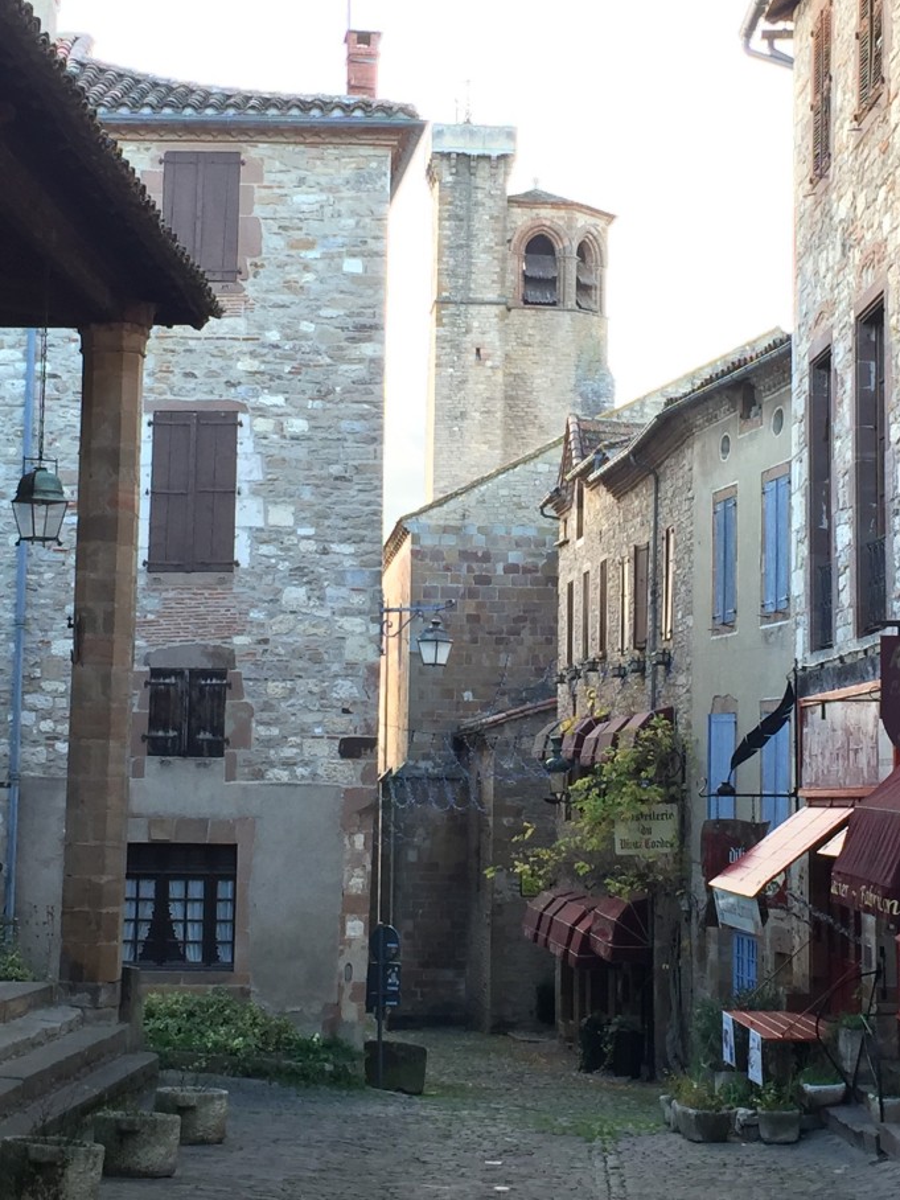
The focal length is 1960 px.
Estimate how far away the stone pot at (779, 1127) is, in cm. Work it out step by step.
Edges: (758, 1127), (801, 1127)
Physical size ≈ 29.7 cm
Size in the image = 801 − 758 = 43 px
Distance = focal length × physical size / size in the image = 1960 × 29.7 / 43 = 1353.8 cm
